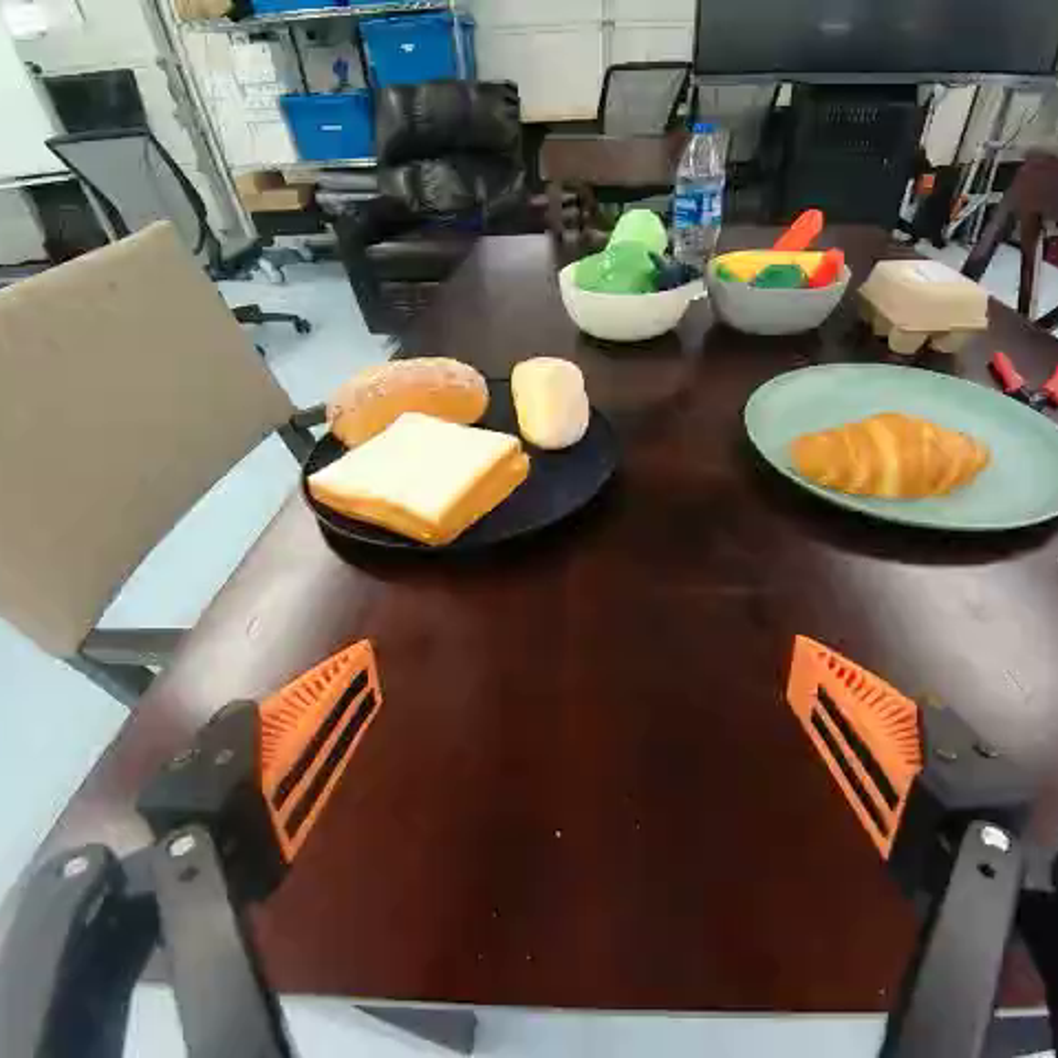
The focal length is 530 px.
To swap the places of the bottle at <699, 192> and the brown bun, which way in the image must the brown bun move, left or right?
right
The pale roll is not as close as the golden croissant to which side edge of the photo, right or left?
right
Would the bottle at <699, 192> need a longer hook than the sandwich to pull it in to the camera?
yes
